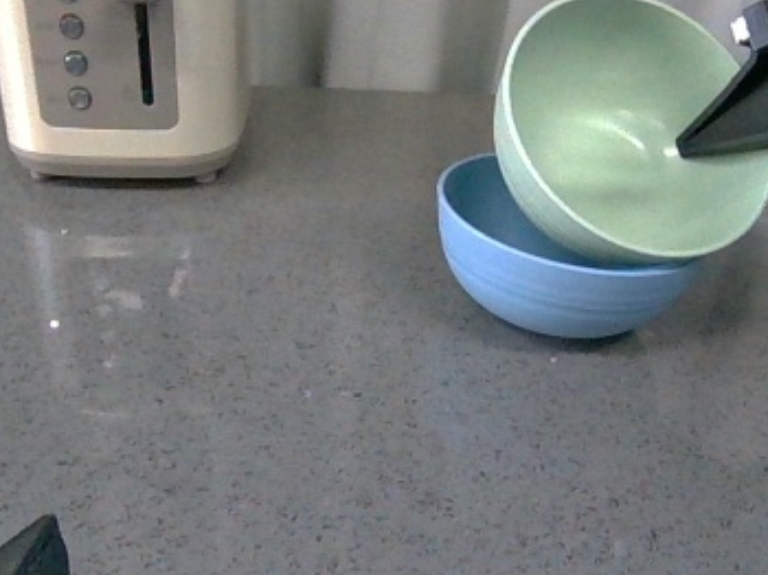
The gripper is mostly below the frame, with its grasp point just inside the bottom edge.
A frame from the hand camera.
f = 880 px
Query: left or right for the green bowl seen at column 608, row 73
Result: right
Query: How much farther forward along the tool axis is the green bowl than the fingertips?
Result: 38.4 cm
